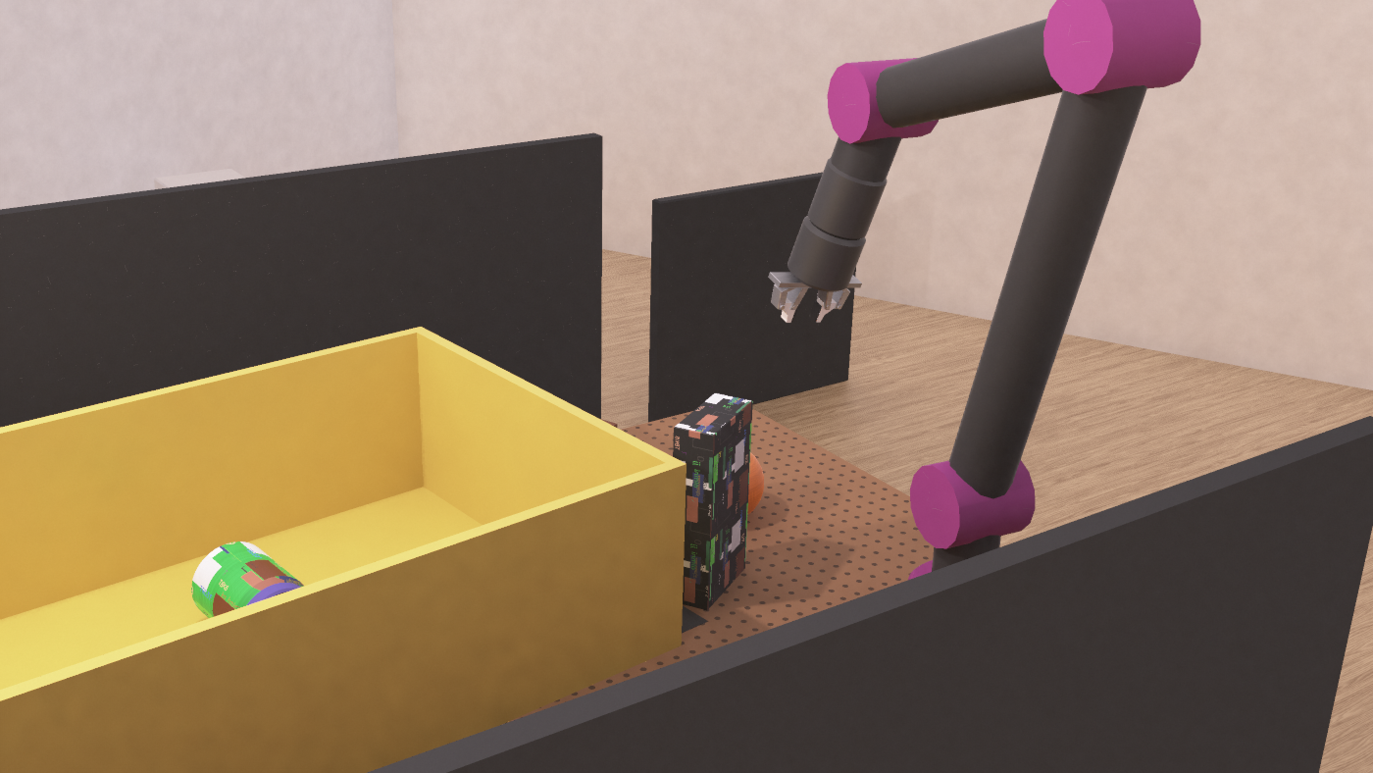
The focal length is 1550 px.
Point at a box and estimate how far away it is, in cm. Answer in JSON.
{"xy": [714, 495], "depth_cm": 132.8}
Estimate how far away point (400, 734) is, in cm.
113.4
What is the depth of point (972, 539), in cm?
130.2
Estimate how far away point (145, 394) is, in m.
1.349
